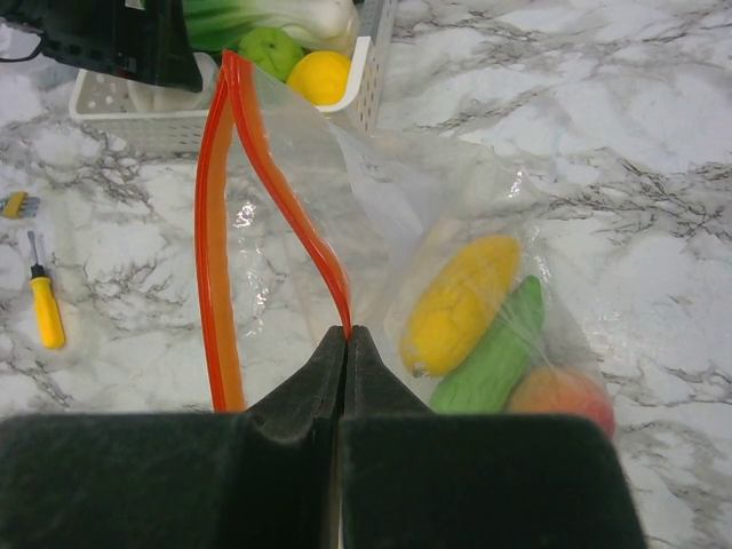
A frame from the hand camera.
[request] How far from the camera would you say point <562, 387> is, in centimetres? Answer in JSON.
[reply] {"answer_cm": 26.3}
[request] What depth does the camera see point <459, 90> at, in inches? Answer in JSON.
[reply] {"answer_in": 15.8}
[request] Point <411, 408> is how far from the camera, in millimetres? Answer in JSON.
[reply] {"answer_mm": 82}
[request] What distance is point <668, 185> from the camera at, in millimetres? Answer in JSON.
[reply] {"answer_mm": 332}
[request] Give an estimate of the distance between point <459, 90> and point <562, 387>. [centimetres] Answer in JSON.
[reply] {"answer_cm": 27.2}
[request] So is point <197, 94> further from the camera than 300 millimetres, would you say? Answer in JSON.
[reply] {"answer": true}
